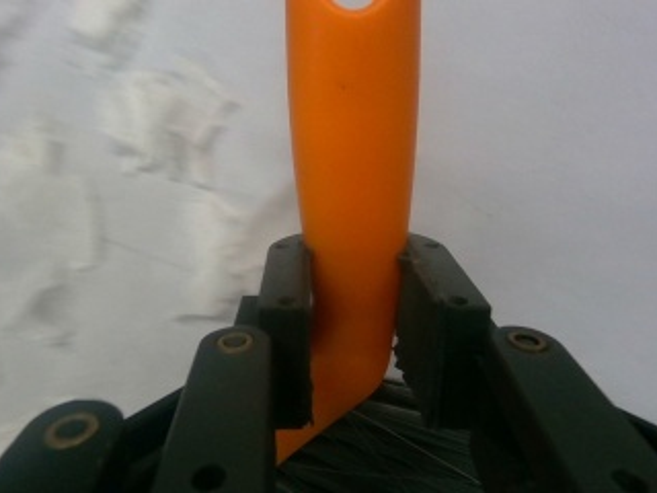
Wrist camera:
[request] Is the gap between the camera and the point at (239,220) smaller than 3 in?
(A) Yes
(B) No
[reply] B
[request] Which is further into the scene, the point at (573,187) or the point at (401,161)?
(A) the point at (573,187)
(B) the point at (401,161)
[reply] A
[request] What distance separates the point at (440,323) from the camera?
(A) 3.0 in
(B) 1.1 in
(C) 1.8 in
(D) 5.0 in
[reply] A
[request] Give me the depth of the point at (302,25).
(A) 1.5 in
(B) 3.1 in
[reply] B
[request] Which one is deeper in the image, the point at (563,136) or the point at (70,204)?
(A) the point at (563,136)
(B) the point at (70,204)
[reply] B
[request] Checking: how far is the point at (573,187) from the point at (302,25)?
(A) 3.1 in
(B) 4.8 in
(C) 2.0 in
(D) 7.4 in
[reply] B
